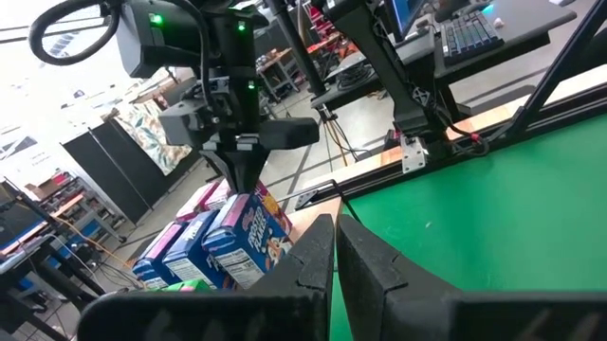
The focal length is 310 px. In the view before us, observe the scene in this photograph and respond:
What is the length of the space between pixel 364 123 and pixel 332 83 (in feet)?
7.28

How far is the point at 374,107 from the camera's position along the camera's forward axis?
140.11 inches

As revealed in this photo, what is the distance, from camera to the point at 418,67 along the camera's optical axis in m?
1.00

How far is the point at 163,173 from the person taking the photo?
552.2 cm

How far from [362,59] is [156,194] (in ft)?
16.98

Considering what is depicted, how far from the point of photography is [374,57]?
53.5 centimetres

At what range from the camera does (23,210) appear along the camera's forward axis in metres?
2.58

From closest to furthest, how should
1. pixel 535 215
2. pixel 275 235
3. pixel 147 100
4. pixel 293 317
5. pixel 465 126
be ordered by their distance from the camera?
pixel 293 317, pixel 275 235, pixel 535 215, pixel 465 126, pixel 147 100

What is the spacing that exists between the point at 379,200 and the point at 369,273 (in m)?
0.63

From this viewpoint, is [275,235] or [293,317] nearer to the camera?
[293,317]

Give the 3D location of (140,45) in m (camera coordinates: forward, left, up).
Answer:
(0.253, 0.138, 0.106)

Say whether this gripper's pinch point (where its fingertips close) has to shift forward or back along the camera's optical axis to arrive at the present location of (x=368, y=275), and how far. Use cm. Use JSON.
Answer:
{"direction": "back", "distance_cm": 4.3}

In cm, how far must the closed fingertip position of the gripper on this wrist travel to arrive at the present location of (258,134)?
23.6

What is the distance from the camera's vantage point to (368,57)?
539mm

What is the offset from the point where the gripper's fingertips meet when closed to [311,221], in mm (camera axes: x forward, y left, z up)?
(357, 2, -54)

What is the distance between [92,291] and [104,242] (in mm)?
1633

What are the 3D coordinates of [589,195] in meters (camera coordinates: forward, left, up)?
(0.420, -0.392, -0.031)

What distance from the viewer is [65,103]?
4551 millimetres

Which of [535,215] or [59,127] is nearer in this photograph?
[535,215]

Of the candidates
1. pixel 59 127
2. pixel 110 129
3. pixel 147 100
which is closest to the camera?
pixel 59 127

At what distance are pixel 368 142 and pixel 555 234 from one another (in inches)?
100.28

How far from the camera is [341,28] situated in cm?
51.2

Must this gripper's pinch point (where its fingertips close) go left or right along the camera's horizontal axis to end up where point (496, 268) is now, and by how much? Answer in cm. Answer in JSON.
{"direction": "right", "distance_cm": 24.4}

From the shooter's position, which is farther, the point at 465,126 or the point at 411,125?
the point at 465,126

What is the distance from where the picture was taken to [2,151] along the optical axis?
3962 millimetres

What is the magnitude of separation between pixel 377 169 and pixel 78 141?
5.27 m

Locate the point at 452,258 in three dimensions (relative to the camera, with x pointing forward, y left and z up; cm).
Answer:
(45.7, -21.9, -12.7)
